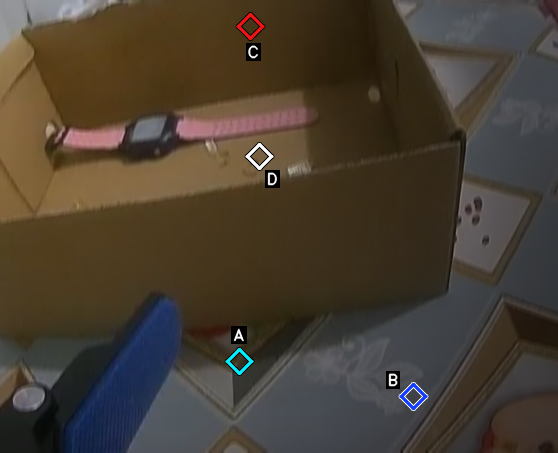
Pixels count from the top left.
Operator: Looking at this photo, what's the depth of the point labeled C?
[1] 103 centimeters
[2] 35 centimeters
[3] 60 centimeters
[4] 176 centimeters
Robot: 2
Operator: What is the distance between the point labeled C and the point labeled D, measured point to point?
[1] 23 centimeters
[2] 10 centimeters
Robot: 2
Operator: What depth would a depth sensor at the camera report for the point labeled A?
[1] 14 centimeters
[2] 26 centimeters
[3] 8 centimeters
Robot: 2
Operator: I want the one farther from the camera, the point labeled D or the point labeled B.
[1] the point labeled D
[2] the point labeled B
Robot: 1
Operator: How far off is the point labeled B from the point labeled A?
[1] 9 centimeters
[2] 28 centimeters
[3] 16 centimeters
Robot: 1
